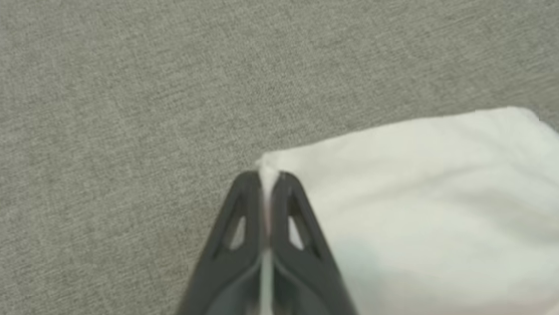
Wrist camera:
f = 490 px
distance from camera to the white sleeve at (461, 216) (cm) = 15
Distance (the white sleeve at (461, 216), pixel (347, 19)) (cm) = 10
pixel (347, 19) distance from viewpoint (cm) = 20
